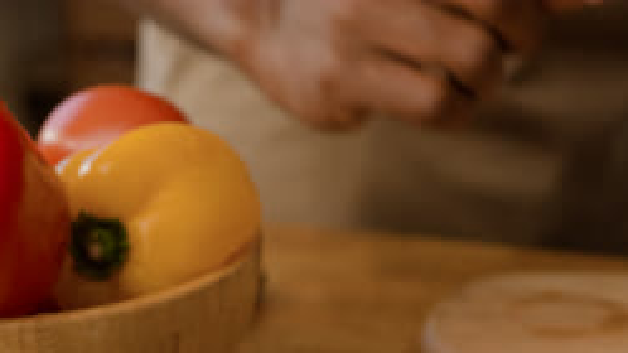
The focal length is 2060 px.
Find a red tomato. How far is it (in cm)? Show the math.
Position in the image: (99, 119)
Edges: (39, 137), (172, 104)
Apparent size = sqrt((172 - 39)**2 + (137 - 104)**2) = 137 px
Real size ~ 5.3 cm
Distance = focal length * real size / apparent size = 2060 * 5.3 / 137 = 79.7 cm
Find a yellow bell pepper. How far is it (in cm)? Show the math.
Position in the image: (155, 213)
Edges: (59, 286), (243, 165)
Apparent size = sqrt((243 - 59)**2 + (286 - 165)**2) = 220 px
Real size ~ 7.8 cm
Distance = focal length * real size / apparent size = 2060 * 7.8 / 220 = 73.0 cm
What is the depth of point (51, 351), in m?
0.67
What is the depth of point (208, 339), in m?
0.72
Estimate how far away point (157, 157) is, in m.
0.74
